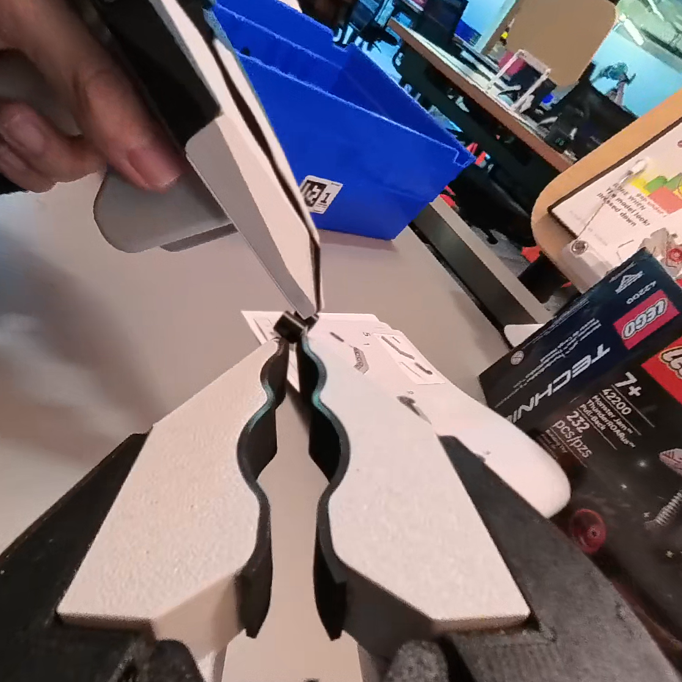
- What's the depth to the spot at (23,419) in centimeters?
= 17.0
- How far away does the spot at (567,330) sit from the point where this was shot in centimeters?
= 35.4
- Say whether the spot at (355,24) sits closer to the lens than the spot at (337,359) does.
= No
